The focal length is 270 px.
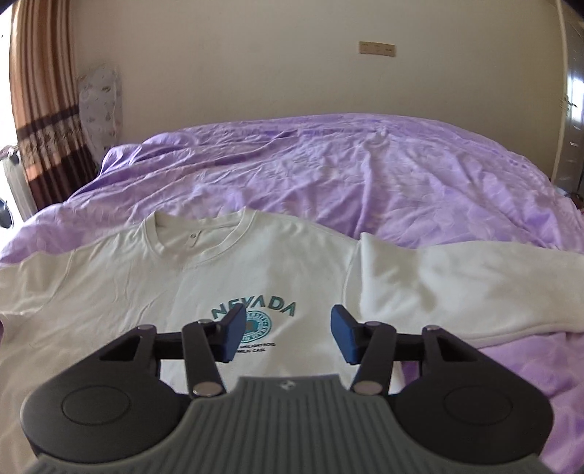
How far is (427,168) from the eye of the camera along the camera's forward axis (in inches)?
20.71

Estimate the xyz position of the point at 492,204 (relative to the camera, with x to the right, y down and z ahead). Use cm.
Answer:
(36.8, -7.3, 38.8)

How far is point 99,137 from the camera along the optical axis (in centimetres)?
144.9

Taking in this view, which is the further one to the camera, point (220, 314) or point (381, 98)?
point (381, 98)

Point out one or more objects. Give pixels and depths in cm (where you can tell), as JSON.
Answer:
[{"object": "purple bedcover", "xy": [365, 190], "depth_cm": 47.5}, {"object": "curtain", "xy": [39, 109]}, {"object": "cream sweatshirt", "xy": [145, 291], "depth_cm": 32.2}]

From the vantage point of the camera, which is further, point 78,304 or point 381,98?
point 381,98

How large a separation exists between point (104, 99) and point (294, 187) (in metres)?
1.768

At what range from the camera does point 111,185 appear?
0.590 m

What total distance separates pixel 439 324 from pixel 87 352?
1.226 ft

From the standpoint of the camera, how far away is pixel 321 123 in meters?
0.922

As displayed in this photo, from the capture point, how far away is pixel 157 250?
0.380 m

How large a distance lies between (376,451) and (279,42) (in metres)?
1.844

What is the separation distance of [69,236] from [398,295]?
1.851ft

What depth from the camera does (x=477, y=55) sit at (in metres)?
1.189

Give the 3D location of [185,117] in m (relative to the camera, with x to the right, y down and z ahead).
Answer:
(-0.692, -0.852, 1.594)

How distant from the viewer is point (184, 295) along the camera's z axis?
1.038 feet

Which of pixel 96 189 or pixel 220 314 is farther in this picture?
pixel 96 189

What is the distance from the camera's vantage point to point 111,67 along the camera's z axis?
130.9 centimetres
